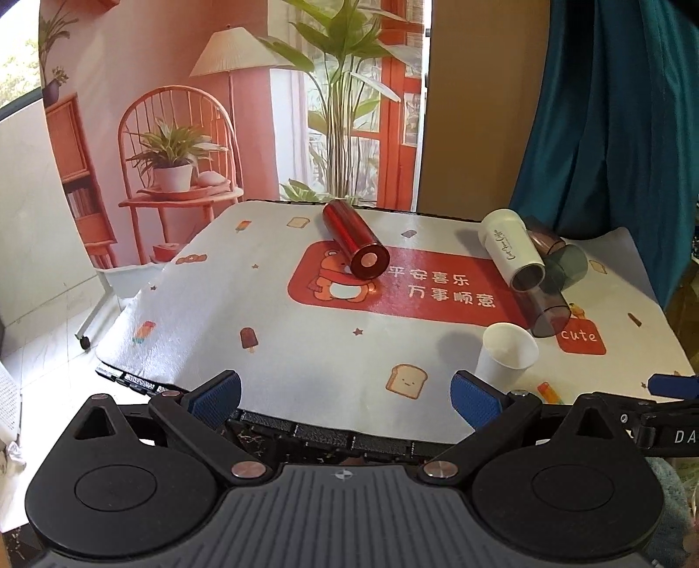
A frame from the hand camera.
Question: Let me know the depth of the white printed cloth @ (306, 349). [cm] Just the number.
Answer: 39.0

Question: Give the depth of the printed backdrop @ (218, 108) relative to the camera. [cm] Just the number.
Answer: 72.1

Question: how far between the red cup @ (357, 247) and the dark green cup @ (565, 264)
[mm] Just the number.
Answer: 348

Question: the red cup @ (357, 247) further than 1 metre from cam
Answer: nope

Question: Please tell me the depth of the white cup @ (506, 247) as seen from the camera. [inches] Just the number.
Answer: 18.5

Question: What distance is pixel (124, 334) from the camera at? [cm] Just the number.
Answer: 39.6

